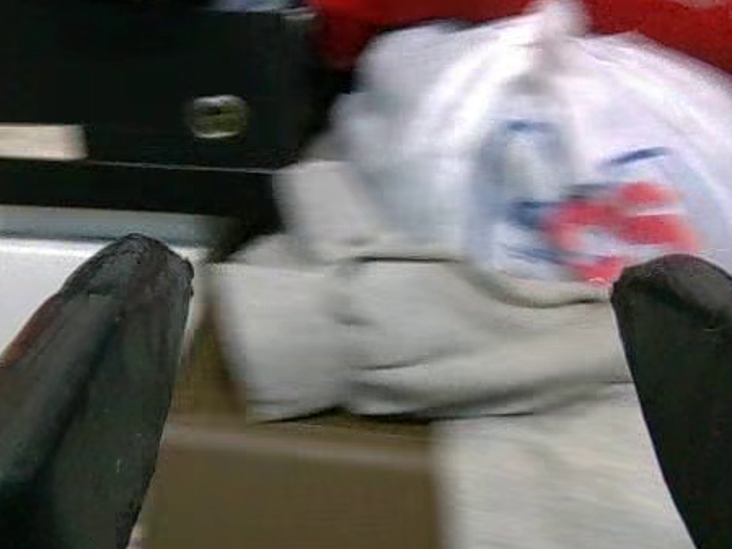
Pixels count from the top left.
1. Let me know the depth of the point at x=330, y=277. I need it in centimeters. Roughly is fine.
27 cm
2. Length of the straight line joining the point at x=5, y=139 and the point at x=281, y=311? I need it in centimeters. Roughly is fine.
19 cm
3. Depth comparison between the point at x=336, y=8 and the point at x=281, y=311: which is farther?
The point at x=336, y=8
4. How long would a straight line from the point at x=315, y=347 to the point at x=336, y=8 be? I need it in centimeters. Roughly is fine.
30 cm
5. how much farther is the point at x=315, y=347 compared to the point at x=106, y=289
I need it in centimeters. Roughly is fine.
18 cm
